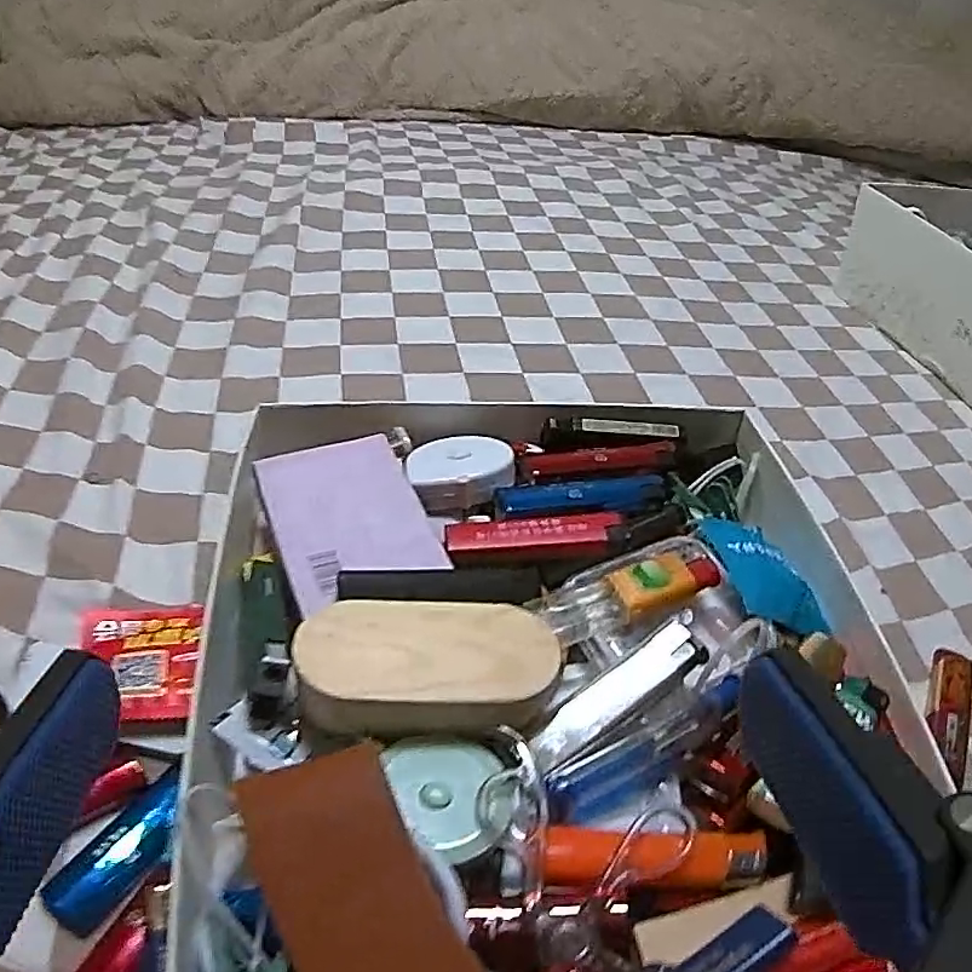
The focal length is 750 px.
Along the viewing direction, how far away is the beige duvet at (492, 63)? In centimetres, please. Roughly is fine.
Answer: 95 cm.
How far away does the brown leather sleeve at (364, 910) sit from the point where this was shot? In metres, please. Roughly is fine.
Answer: 0.17 m.
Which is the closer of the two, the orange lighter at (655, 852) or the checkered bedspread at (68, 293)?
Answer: The orange lighter.
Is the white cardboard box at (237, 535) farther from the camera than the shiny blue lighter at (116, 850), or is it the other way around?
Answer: The white cardboard box.
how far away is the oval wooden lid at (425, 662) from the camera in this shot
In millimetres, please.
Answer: 242 mm.
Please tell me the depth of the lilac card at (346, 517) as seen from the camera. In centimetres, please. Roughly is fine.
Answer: 32 cm.
